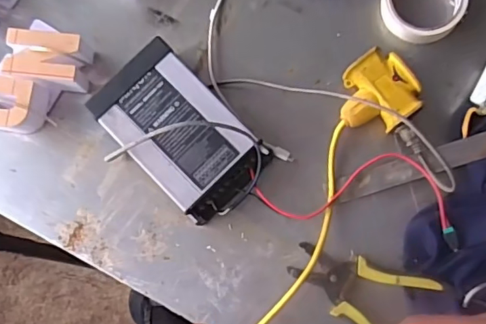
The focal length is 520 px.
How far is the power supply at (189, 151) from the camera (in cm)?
56.3
